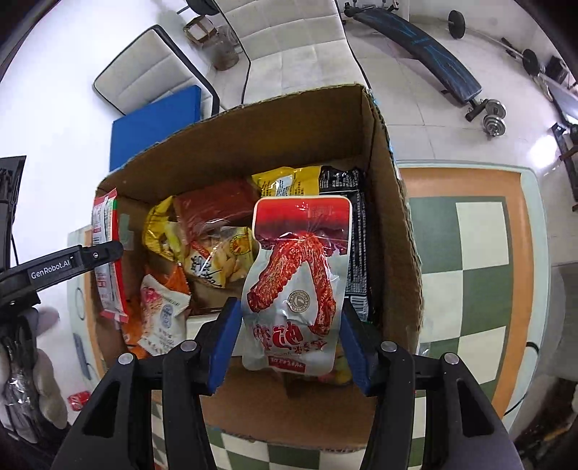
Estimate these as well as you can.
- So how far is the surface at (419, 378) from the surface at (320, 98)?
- 0.179 m
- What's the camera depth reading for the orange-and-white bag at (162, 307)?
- 0.206 m
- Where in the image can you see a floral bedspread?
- I don't see a floral bedspread.
